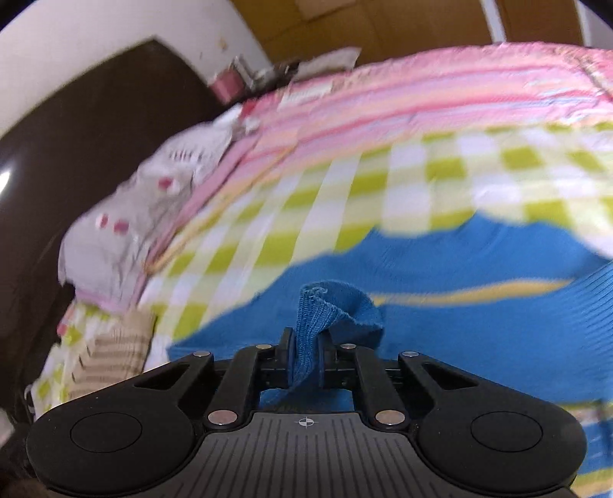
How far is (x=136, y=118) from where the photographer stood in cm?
87.3

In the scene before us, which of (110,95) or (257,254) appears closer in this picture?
(257,254)

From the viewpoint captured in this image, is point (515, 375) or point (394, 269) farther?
point (394, 269)

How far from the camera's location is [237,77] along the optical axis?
125.7 cm

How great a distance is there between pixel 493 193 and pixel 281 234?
28.3 centimetres

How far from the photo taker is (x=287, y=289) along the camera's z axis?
30.5cm

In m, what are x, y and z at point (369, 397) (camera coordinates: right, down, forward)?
(0.016, 0.034, 0.067)

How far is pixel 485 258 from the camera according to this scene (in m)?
0.22

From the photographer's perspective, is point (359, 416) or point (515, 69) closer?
point (359, 416)

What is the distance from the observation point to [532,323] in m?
0.17

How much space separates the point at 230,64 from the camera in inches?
47.16

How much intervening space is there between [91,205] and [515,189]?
3.501 ft

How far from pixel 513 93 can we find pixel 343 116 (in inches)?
16.40

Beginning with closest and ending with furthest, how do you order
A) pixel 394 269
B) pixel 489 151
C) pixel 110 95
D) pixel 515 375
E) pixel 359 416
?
1. pixel 359 416
2. pixel 515 375
3. pixel 394 269
4. pixel 489 151
5. pixel 110 95

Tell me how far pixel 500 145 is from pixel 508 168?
0.06 meters

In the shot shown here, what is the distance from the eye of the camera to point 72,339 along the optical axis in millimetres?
512

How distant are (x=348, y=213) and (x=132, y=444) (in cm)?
35.4

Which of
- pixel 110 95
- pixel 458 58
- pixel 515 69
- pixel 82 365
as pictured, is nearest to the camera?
pixel 82 365

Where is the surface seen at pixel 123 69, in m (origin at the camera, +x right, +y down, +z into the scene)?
(-0.771, -0.817, 0.802)

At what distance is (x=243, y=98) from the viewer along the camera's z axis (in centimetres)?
124.2

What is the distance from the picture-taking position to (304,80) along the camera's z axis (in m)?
1.10

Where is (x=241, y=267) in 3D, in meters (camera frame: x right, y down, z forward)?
(-0.093, 0.004, 0.394)

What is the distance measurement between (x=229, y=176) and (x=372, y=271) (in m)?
0.57
